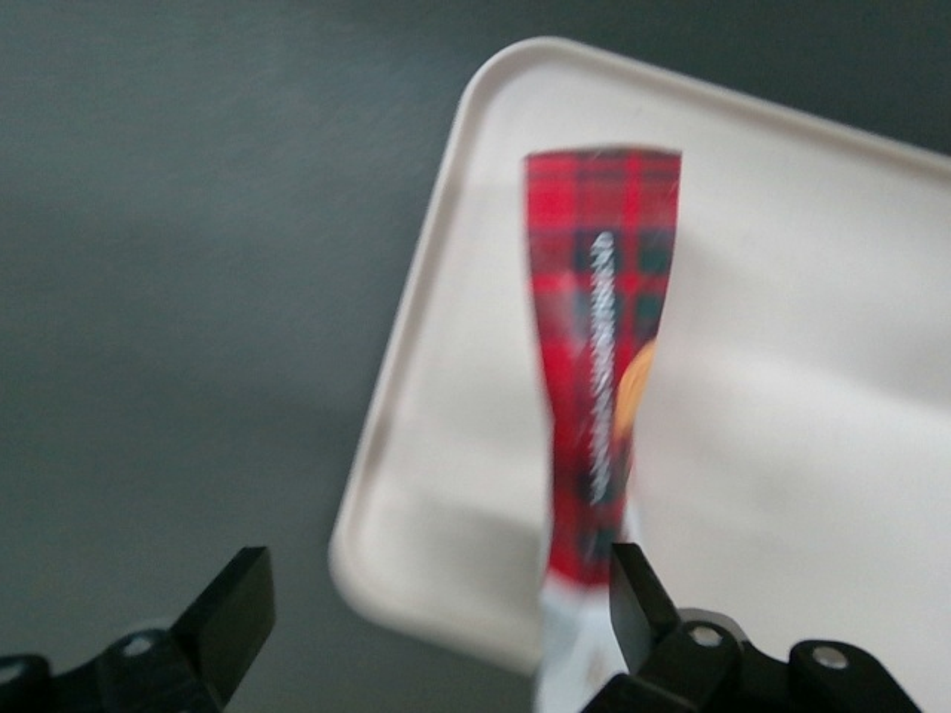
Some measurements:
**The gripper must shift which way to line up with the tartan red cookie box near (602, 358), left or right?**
It's right for the tartan red cookie box near (602, 358).

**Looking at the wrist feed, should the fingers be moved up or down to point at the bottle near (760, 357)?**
I can't find the bottle in this picture.

